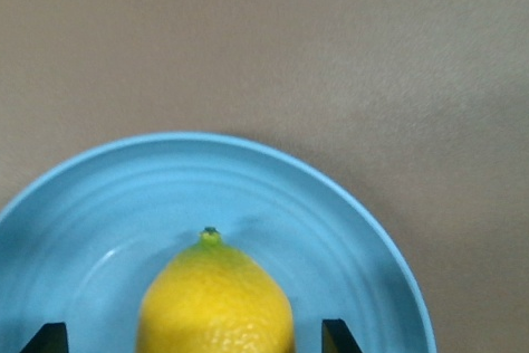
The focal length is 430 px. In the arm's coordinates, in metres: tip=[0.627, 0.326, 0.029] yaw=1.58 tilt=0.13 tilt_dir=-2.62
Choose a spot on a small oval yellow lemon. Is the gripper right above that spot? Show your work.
Small oval yellow lemon: pixel (217, 341)
Where the gripper would land: (196, 326)
Error right in the picture ≈ 0.011 m
Error up in the picture ≈ 0.006 m (measured in the arm's xy plane; from this camera angle, the point appears below the landing spot)
Picture right, in the arm's axes = (cos(yaw), sin(yaw)) = (cos(1.58), sin(1.58)) = (-0.009, 1.000)
Picture up, in the arm's axes = (-sin(yaw), cos(yaw)) = (-1.000, -0.009)
Move = error right × picture right + error up × picture up = 0.011 × (-0.009, 1.000) + 0.006 × (-1.000, -0.009) = (-0.006, 0.011) m
Target = tip + move = (0.627, 0.326) + (-0.006, 0.011) = (0.621, 0.337) m
Length of the move = √((-0.006)² + 0.011²) = 0.013 m
Lined up (within 0.02 m)? 0.013 < 0.02, so yes
